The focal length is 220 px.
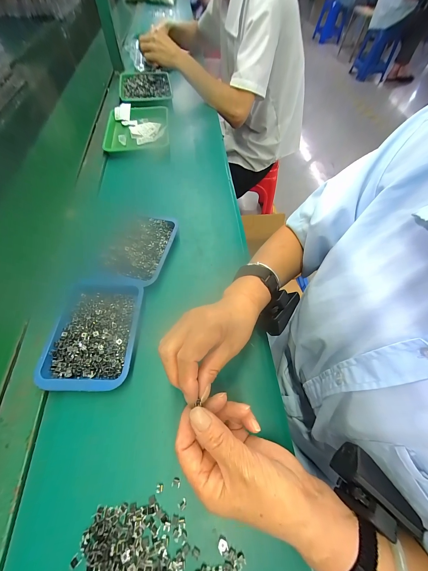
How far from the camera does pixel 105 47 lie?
0.782 meters

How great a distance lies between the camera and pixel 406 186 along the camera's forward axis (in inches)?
7.38

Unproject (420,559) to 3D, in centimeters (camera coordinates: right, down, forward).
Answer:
(17.1, 22.7, 18.1)

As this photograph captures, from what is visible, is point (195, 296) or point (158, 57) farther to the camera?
point (158, 57)

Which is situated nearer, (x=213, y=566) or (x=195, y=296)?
(x=213, y=566)

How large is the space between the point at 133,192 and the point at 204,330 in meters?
0.535

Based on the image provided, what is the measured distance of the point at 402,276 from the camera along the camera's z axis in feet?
0.593

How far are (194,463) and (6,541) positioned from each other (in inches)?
8.59

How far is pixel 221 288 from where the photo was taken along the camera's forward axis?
37.8 centimetres

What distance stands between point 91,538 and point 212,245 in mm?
406

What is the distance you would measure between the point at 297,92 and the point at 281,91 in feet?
0.312

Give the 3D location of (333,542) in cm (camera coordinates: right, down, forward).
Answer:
(8.7, 18.8, 16.0)

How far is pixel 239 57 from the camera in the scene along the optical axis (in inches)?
25.97

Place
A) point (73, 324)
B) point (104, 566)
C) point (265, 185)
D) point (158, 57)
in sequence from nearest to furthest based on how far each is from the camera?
point (104, 566), point (73, 324), point (158, 57), point (265, 185)

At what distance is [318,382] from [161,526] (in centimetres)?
22.6

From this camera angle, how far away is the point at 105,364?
0.970ft

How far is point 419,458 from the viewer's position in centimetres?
16.5

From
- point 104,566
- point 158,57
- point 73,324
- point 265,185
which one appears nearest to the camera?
point 104,566

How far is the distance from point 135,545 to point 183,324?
222 mm

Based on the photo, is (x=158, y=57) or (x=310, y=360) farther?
(x=158, y=57)

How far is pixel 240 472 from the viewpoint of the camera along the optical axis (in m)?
0.163

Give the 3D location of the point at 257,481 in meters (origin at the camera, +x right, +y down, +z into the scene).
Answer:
(0.032, 0.145, 0.161)

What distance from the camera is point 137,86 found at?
72.1 centimetres
